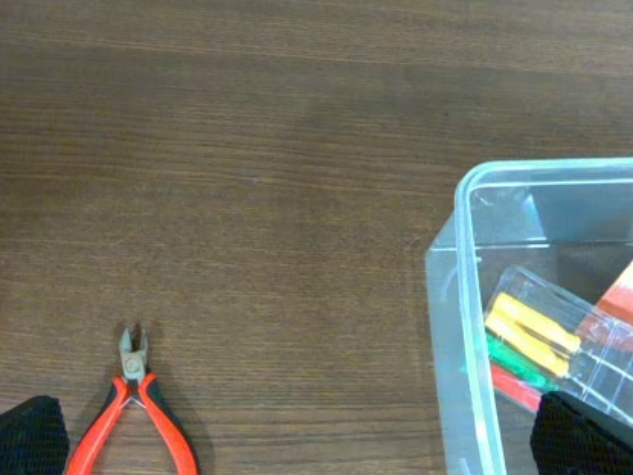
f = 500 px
Input: Between the spot at pixel <41, 298> and the spot at pixel <237, 0>, which is further from where the shot was taken?
Output: the spot at pixel <237, 0>
Input: Between the spot at pixel <632, 249> and the spot at pixel <359, 26>, which is further from where the shot was taken?
Output: the spot at pixel <359, 26>
Input: How far does the camera sit from the spot at pixel <311, 109>? Measure in mm.
Output: 353 mm
Input: how about the spot at pixel <533, 93>, is it farther than 150 mm from the camera
Reply YES or NO.
Output: YES
Input: Distance of the spot at pixel <282, 133> from the lens? Measure in mm.
Output: 345 mm
